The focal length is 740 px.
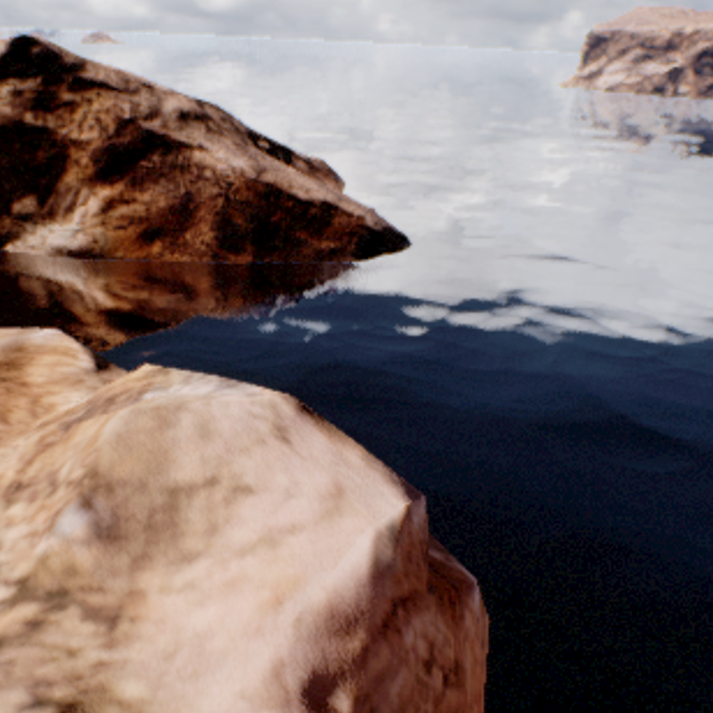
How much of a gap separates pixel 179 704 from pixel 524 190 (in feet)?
192

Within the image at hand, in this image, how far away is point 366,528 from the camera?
18.0 feet

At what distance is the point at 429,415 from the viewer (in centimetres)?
2393

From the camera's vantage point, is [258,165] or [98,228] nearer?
[98,228]

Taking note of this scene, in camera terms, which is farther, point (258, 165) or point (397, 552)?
point (258, 165)

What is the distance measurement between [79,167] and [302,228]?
11.4m

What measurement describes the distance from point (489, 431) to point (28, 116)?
27659 mm

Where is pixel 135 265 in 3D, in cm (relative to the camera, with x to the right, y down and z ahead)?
(-1090, -438, 3554)

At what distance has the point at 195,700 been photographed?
4.43 metres

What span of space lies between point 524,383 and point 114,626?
23248 millimetres

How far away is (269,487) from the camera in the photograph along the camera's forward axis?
5.65m

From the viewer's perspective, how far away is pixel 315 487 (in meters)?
5.74

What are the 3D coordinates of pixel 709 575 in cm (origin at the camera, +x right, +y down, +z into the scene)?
(805, 514, 1786)

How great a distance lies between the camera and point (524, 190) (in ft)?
195

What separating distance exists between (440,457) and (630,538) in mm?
5346

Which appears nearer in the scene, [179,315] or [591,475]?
[591,475]

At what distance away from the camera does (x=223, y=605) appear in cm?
494

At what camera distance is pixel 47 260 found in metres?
35.2

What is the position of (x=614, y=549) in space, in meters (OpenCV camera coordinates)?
(6.11, 4.73, 18.37)

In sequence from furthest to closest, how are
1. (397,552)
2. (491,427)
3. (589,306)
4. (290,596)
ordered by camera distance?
(589,306) > (491,427) > (397,552) > (290,596)

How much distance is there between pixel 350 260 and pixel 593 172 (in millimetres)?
38225

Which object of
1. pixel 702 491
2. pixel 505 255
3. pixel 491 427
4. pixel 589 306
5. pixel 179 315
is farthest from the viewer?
pixel 505 255

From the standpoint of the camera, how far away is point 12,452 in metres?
6.65
